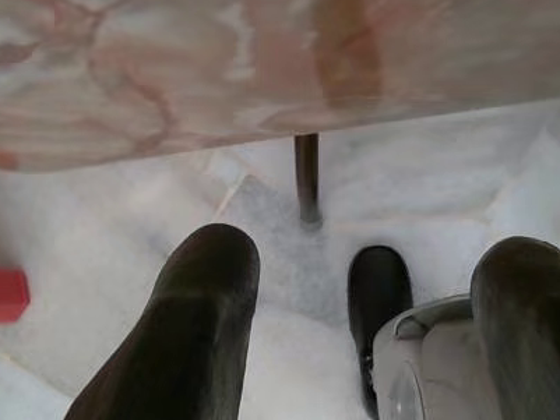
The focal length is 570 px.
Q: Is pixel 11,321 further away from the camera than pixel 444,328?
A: Yep
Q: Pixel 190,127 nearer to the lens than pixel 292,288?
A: Yep
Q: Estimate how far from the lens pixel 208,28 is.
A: About 20.9 centimeters
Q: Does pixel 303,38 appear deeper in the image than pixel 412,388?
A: Nope
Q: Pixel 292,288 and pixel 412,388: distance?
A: About 37.6 centimeters
